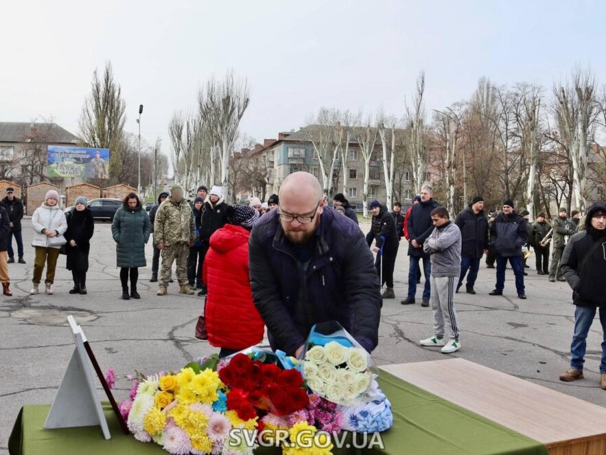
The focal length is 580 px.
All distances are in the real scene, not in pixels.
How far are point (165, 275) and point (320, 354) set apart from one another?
374 inches

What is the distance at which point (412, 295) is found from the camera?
1129 cm

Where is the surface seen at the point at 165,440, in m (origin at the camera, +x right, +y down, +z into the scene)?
(-0.58, 0.89, 2.45)

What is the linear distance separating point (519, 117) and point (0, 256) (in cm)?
4104

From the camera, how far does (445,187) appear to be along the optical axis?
51.3m

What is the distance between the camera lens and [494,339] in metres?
8.45

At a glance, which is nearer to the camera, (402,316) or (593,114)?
(402,316)

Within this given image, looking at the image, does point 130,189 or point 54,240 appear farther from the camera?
point 130,189

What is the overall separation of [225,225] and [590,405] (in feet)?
11.9

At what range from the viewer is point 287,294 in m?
3.39

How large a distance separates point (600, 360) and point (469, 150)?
48901 mm

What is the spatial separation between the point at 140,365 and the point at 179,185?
5714 millimetres

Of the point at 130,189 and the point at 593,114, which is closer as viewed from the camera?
the point at 593,114

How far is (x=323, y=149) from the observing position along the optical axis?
7085 cm

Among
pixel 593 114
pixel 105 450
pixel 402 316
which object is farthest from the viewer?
pixel 593 114

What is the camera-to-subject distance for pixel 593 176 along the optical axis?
202 feet

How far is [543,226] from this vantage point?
16779mm

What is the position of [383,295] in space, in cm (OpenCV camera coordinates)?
(162, 138, 1179)

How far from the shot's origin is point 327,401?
2.58 metres

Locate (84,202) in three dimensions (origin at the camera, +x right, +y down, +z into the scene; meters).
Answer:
(-4.32, -0.50, 11.65)

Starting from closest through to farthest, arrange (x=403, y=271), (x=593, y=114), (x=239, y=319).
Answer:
(x=239, y=319), (x=403, y=271), (x=593, y=114)

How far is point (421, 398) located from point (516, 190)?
50035 mm

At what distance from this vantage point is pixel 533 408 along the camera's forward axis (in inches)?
130
